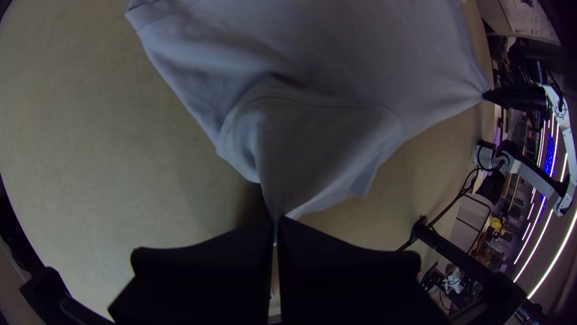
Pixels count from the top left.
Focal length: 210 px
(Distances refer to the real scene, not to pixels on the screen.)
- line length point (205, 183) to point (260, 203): 5 centimetres
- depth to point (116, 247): 15 centimetres
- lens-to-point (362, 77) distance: 19 centimetres
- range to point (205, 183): 17 centimetres
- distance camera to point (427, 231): 29 centimetres
